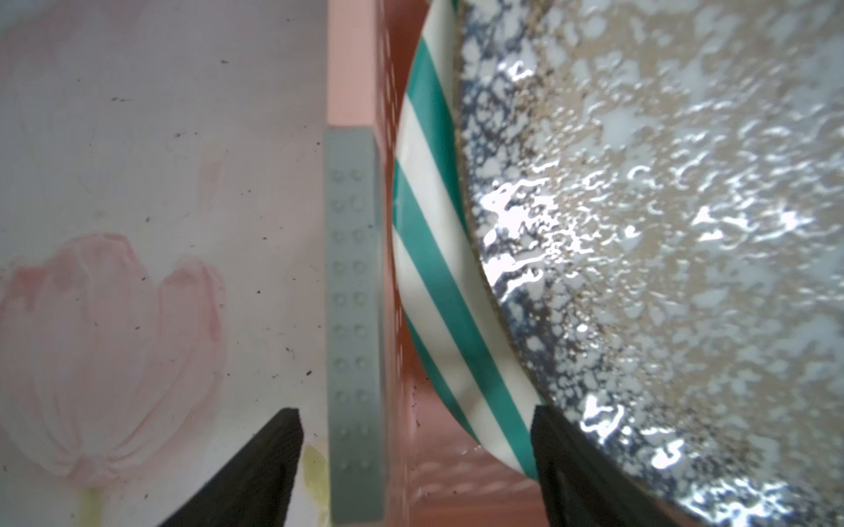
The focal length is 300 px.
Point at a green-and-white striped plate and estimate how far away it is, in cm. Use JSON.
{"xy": [485, 388], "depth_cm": 11.5}
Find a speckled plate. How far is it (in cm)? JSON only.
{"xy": [652, 119], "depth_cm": 9.0}
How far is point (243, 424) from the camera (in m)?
0.140
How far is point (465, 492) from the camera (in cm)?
13.9
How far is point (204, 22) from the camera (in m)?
0.154
